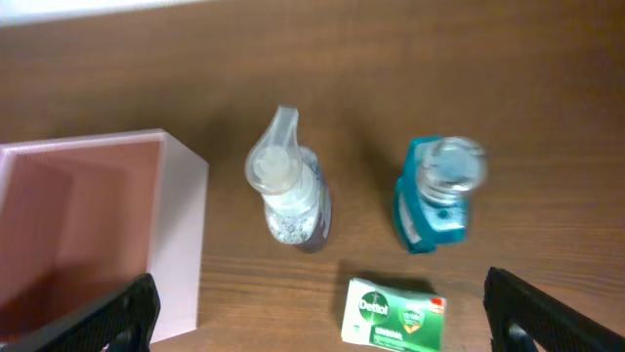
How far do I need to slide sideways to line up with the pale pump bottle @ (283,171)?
1.6 centimetres left.
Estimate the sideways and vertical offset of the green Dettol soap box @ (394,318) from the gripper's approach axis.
7.4 centimetres right, then 16.2 centimetres down.
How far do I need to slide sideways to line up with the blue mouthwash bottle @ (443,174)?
7.2 centimetres right.
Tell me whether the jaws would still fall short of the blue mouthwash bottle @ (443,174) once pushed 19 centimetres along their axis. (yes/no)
No.
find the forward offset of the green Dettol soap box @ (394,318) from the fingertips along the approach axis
13.2 centimetres.
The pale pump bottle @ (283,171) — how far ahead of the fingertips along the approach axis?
10.5 centimetres.
